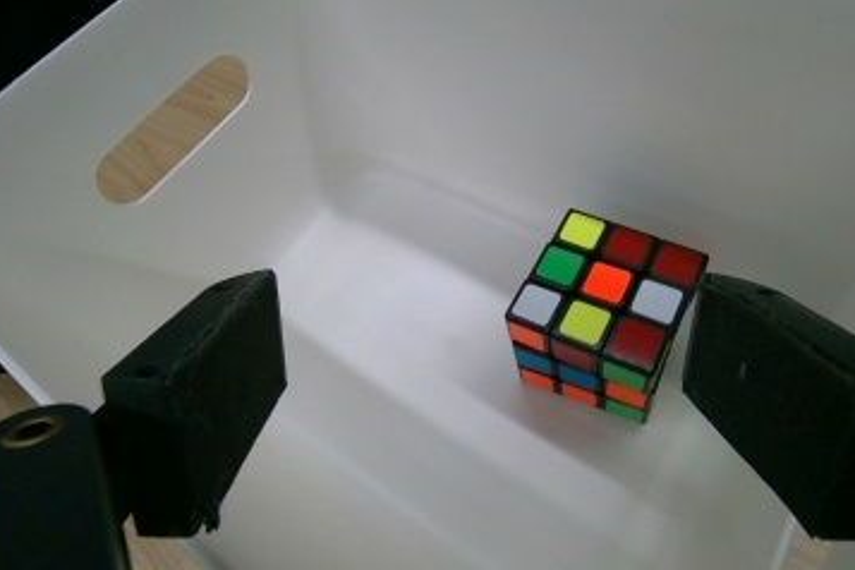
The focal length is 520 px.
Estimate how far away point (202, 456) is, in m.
0.070
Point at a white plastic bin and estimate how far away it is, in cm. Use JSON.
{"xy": [729, 120], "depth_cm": 16.9}
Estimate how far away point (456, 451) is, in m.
0.230
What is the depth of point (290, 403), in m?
0.253
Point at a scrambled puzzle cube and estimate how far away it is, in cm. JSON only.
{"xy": [602, 298], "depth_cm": 19.0}
